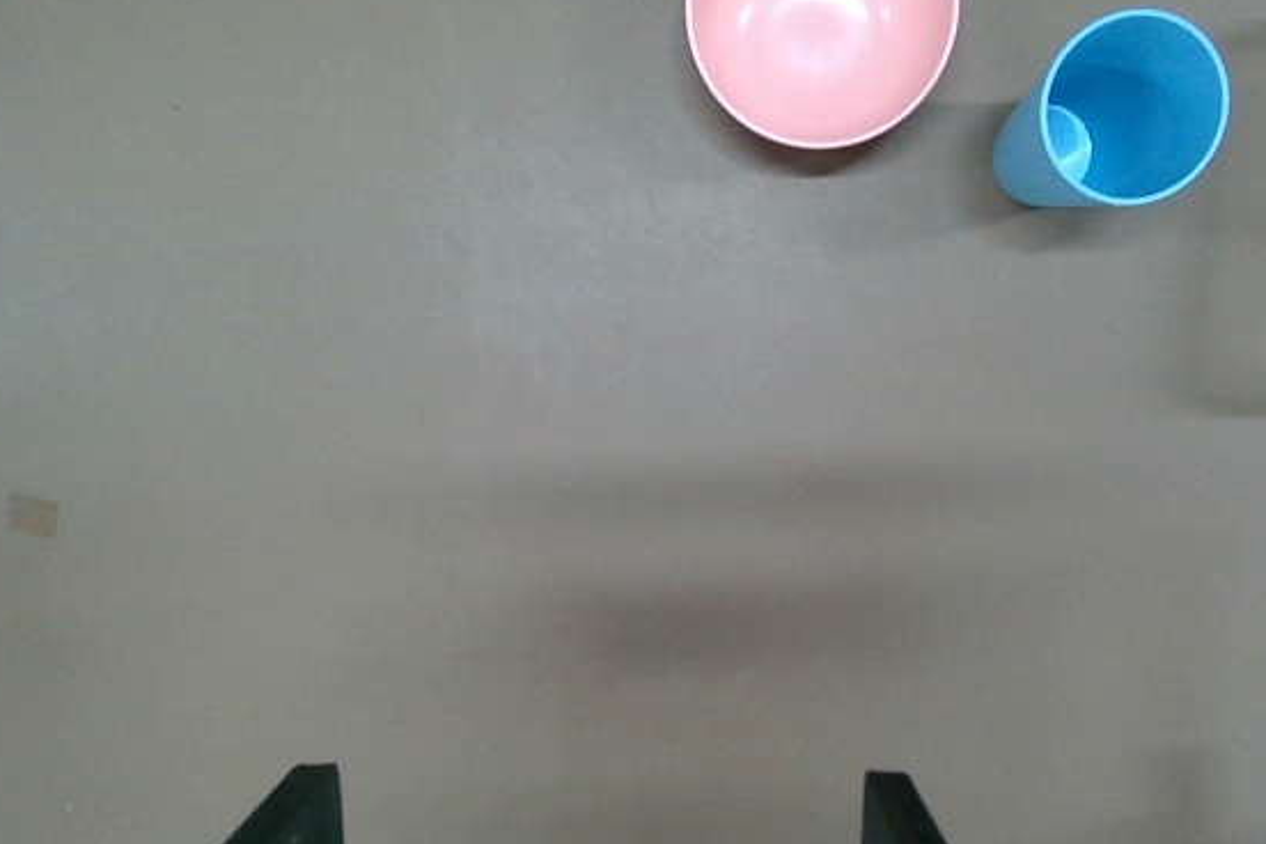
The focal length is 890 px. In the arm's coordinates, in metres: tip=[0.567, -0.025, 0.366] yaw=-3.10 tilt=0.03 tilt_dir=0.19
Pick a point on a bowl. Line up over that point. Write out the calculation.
Bowl: pixel (824, 14)
Where the gripper would land: (664, 493)
Error right in the picture: about 0.090 m
Error up in the picture: about 0.259 m
Picture right, in the arm's axes = (cos(yaw), sin(yaw)) = (cos(-3.10), sin(-3.10)) = (-0.999, -0.042)
Picture up, in the arm's axes = (-sin(yaw), cos(yaw)) = (0.042, -0.999)
Move = error right * picture right + error up * picture up = 0.090 * (-0.999, -0.042) + 0.259 * (0.042, -0.999) = (-0.079, -0.263) m
New position = tip + move = (0.567, -0.025) + (-0.079, -0.263) = (0.488, -0.288) m
Distance to move = sqrt((-0.079)^2 + (-0.263)^2) = 0.275 m
Lined up already (within 0.02 m)? 0.275 >= 0.02, so no
